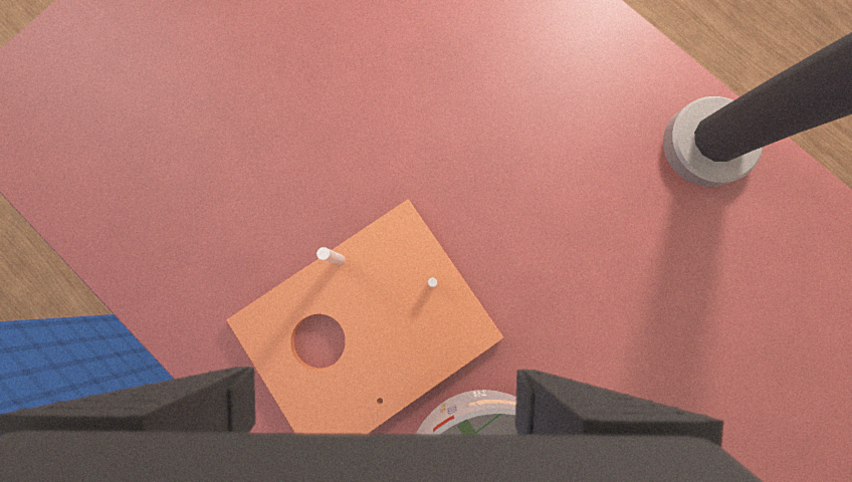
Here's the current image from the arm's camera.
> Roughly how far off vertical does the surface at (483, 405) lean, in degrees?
Approx. 1°
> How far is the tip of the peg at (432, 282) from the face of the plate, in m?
Approx. 0.018 m
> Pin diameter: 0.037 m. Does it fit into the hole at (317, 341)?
Yep
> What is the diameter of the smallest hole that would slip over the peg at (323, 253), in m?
Approx. 0.010 m
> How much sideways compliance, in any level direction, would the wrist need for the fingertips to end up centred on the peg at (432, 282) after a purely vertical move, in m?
Approx. 0.044 m
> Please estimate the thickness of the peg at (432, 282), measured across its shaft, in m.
Approx. 0.008 m
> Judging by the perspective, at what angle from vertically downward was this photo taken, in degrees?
Approx. 7°
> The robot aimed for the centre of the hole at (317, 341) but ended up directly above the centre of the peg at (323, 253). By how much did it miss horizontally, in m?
Approx. 0.081 m
